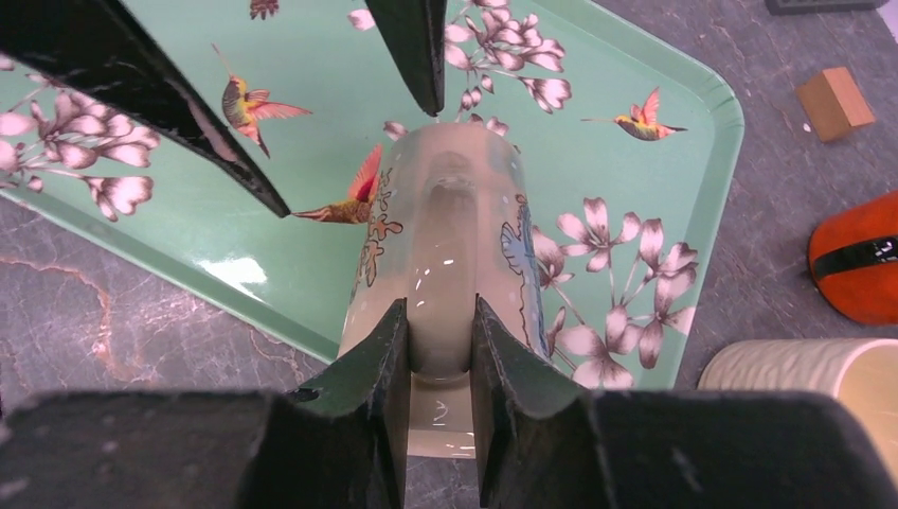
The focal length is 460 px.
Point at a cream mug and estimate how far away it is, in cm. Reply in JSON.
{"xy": [447, 249], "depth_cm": 12.9}
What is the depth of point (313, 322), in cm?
24.8
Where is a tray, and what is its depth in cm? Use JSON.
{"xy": [566, 64], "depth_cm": 32.9}
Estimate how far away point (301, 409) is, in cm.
4.1
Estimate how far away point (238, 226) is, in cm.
25.4
